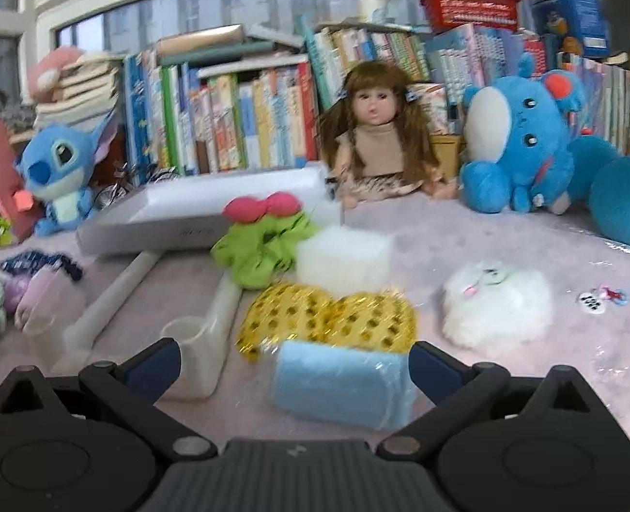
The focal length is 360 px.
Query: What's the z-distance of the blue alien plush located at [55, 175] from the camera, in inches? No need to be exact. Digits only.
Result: 18
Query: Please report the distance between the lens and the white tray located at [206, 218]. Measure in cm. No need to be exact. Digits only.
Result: 34
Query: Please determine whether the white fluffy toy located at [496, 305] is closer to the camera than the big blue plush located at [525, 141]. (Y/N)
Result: Y
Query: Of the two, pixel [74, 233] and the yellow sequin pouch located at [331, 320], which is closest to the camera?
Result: yellow sequin pouch located at [331, 320]
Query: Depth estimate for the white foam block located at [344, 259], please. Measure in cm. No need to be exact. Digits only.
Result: 26
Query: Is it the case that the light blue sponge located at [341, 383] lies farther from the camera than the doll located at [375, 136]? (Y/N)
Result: N
